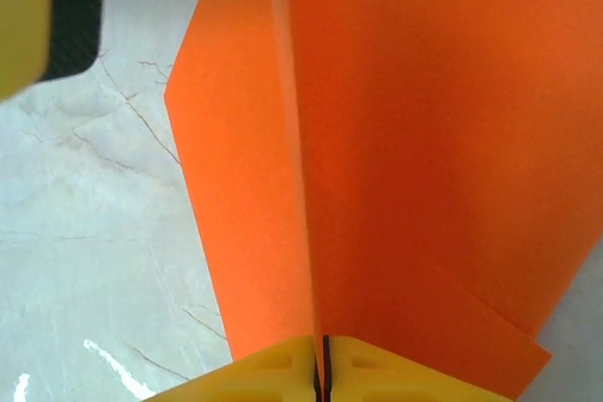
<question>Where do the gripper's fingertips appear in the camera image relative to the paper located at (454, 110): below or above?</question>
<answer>below</answer>
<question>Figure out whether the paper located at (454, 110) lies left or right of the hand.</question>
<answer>right</answer>
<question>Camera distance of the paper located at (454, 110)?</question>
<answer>~0.084 metres</answer>
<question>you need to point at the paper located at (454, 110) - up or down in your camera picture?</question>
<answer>up</answer>
